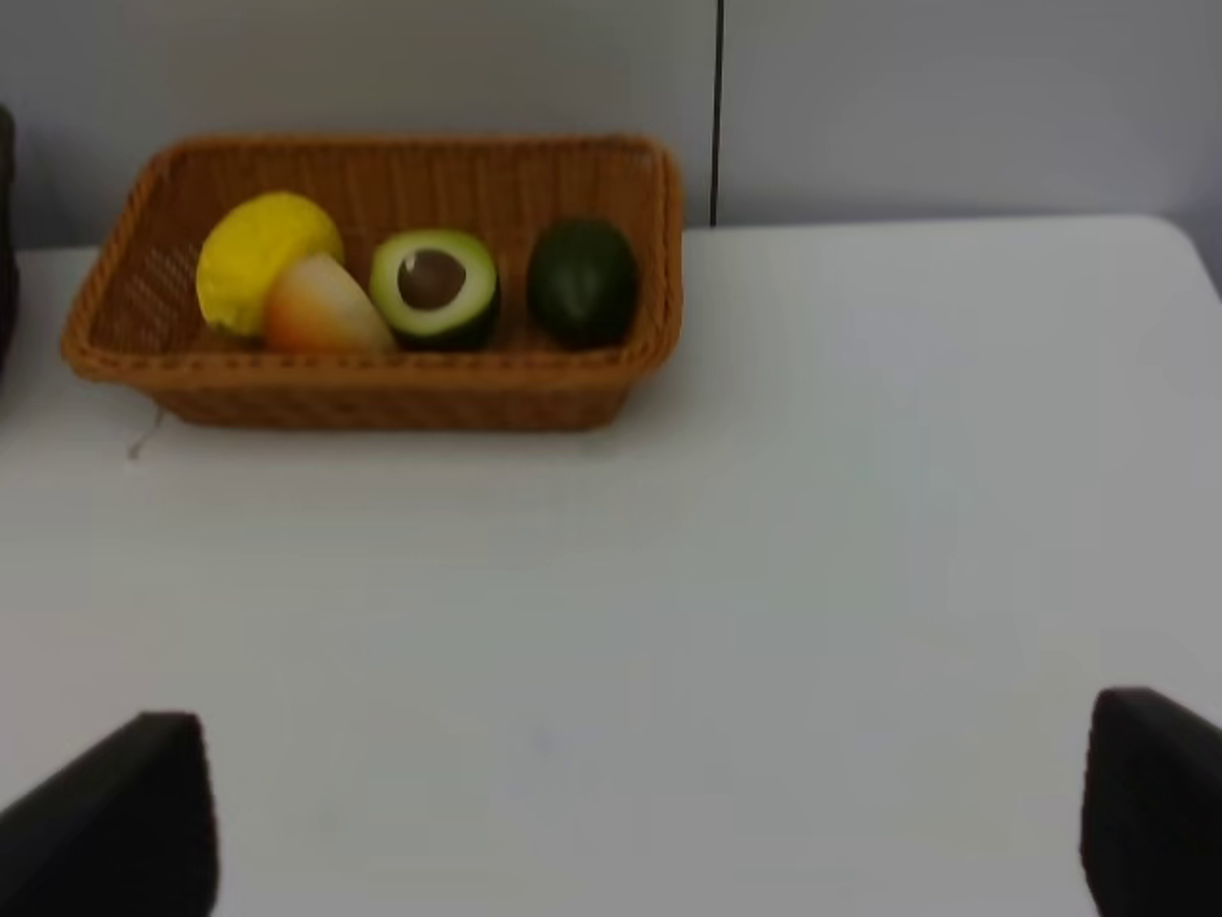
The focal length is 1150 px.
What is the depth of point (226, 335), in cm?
63.7
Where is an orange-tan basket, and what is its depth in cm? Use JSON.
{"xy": [384, 392], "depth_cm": 57.5}
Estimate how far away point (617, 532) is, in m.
0.569
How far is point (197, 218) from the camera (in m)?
0.714
